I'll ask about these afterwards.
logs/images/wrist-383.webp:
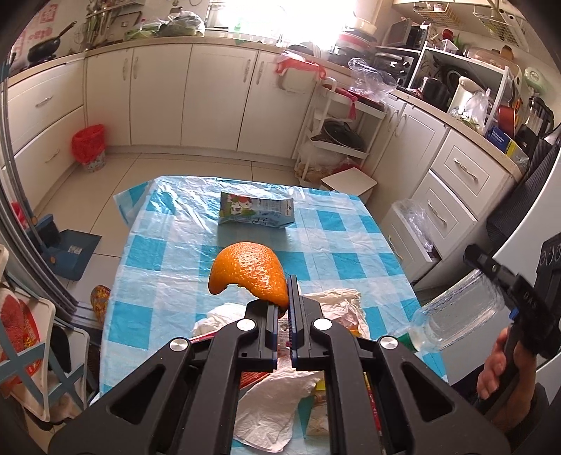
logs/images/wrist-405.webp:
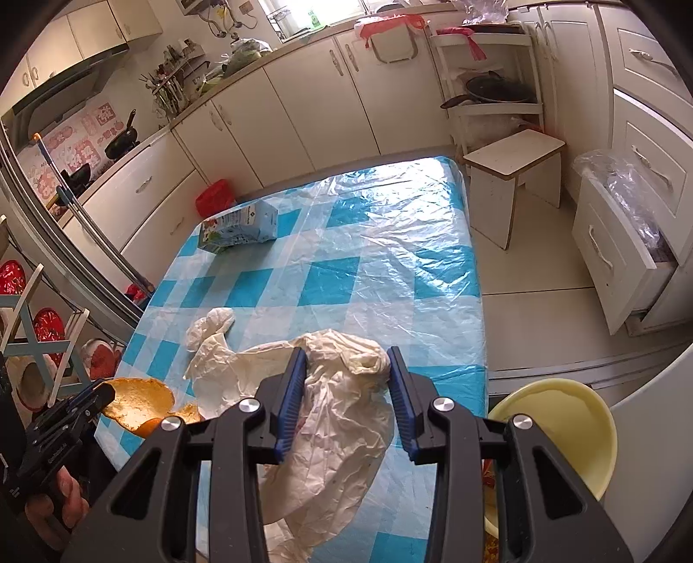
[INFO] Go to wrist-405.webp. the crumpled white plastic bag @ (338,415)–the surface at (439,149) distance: 128.8 cm
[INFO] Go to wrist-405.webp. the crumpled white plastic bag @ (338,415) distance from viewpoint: 10.1 cm
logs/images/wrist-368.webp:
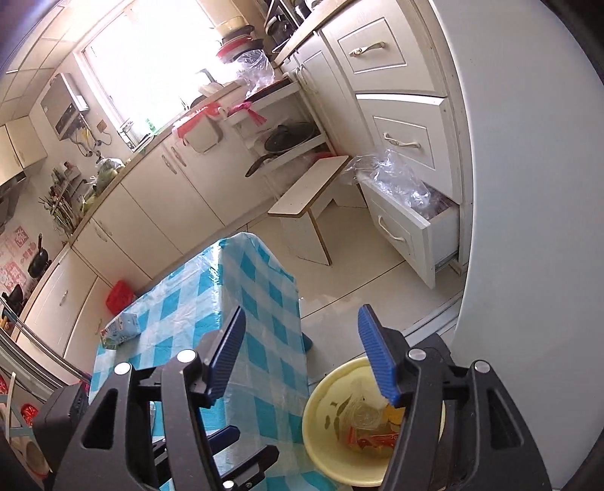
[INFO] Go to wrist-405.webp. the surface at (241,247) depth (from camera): 37.2 cm
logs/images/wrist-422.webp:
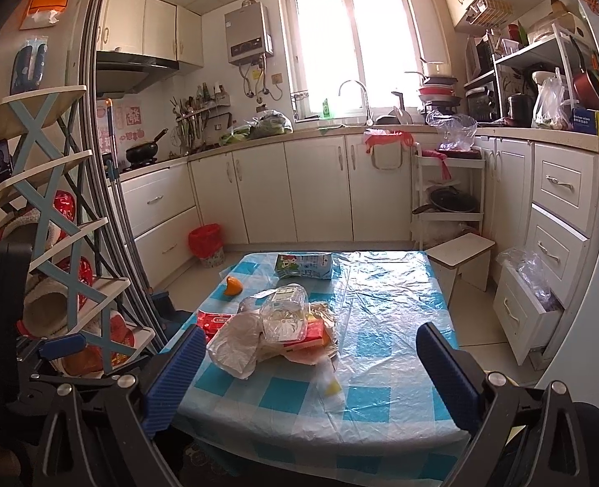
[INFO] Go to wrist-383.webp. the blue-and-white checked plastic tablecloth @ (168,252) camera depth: 28.9 cm
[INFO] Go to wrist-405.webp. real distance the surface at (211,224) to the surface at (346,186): 20.2 cm
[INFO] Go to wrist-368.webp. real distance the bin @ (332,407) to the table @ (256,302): 26.1 cm
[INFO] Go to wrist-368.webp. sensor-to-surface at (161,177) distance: 110.4 cm
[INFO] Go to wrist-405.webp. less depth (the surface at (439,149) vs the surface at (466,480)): the surface at (466,480)
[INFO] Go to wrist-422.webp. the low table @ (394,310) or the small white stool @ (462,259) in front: the low table
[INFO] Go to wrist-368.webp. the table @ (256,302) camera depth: 45.8 cm
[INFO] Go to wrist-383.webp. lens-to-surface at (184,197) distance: 37.7 cm
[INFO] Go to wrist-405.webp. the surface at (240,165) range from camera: 136.6 cm
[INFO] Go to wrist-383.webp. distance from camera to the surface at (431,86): 80.0 cm
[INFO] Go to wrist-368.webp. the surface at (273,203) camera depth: 135.8 cm
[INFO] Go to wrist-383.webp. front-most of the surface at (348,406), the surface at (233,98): the surface at (348,406)
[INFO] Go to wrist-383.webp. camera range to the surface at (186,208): 35.9 cm
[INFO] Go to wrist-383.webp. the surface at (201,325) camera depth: 19.9 cm
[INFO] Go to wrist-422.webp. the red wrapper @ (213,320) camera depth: 38.6 cm
